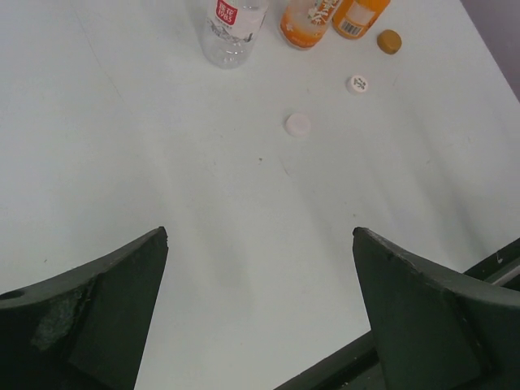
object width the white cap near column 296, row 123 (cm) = 3.6
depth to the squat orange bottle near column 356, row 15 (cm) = 46.1
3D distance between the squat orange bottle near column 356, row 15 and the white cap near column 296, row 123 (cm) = 19.1
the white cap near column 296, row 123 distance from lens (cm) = 43.1
